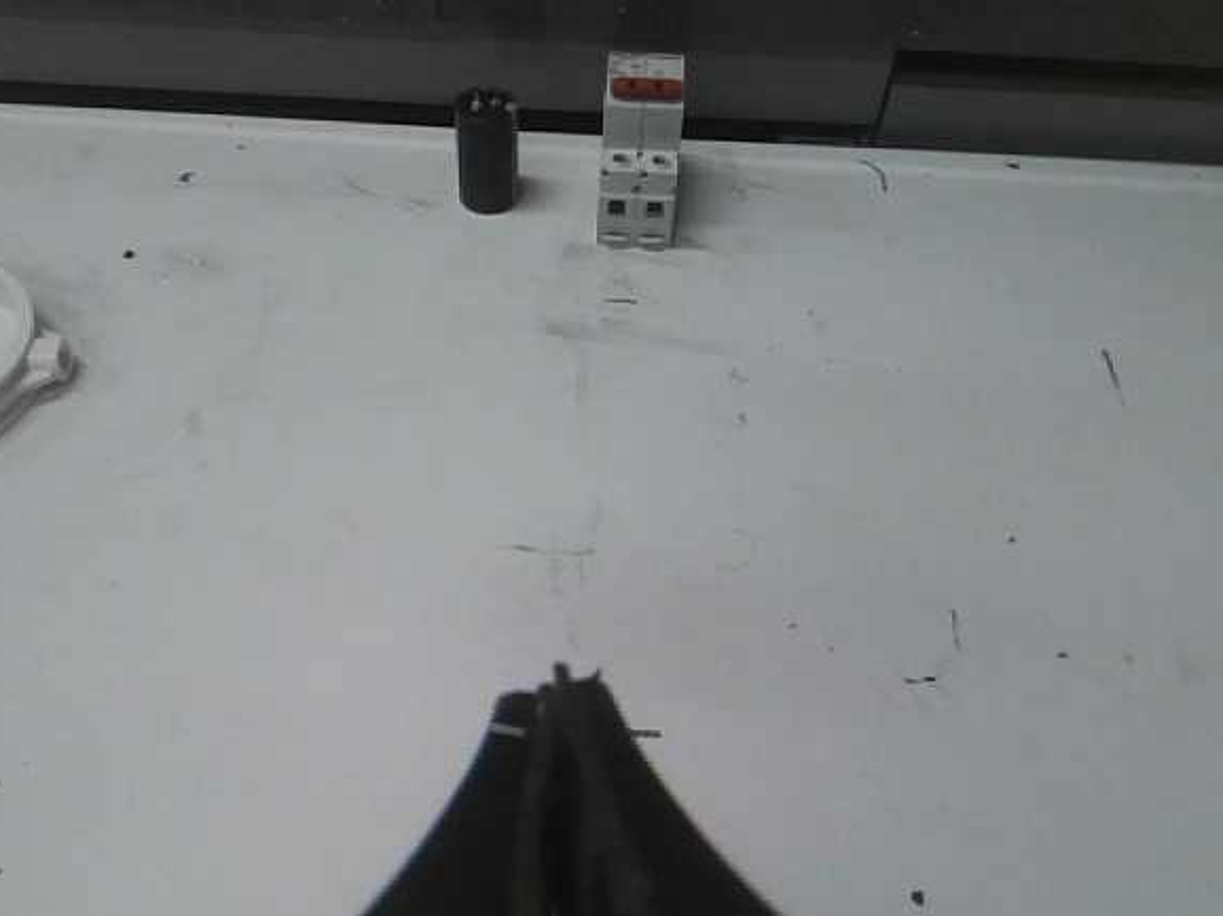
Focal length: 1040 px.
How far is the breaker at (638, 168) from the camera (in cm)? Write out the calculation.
True size ≈ 8.5 cm
Opposite edges: (634, 243), (646, 53)
Apparent size = √((646 − 634)² + (243 − 53)²) = 190 px
Depth = focal length × true size / apparent size = 1040 × 8.5 / 190 = 46.5 cm
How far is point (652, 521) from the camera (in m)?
0.399
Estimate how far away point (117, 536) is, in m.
0.395
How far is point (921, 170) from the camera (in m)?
0.549
